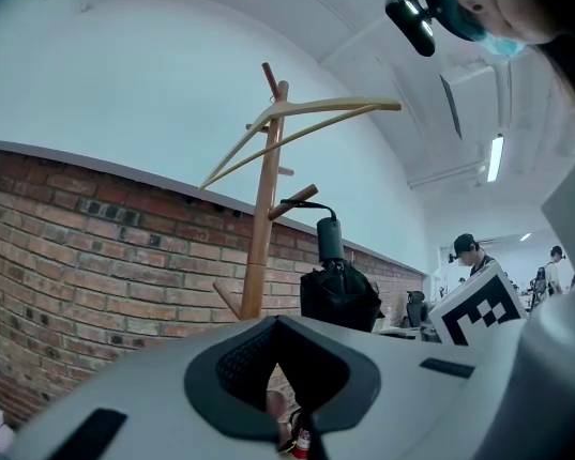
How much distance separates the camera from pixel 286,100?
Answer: Its depth is about 35.8 centimeters.
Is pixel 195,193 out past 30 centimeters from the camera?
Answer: yes
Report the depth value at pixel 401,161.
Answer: About 251.4 centimeters from the camera.
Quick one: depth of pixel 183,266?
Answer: Its depth is about 46.7 centimeters.
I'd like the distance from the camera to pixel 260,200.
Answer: Approximately 26.6 centimeters.
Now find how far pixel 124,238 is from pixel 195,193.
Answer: I get 27.5 centimeters.
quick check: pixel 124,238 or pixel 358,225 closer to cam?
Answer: It looks like pixel 124,238 is nearer.
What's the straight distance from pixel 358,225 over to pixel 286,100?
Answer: 81.6 centimeters or so.
